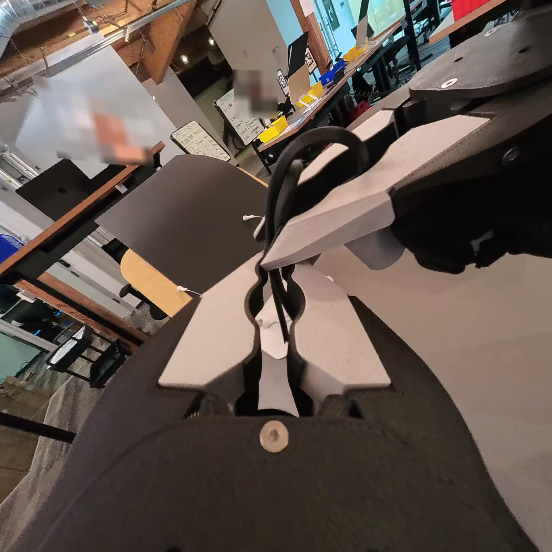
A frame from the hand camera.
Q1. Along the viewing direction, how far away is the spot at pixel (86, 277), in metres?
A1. Approx. 3.24 metres.

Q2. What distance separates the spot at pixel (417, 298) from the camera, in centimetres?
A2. Approx. 40 centimetres.

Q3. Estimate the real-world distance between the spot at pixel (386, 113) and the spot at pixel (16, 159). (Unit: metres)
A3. Approx. 4.67 metres.

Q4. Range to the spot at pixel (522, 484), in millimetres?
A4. Approx. 217 millimetres.

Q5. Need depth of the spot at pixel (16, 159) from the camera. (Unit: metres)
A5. Approx. 2.99 metres.

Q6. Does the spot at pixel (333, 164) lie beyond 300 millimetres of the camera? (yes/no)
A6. No.

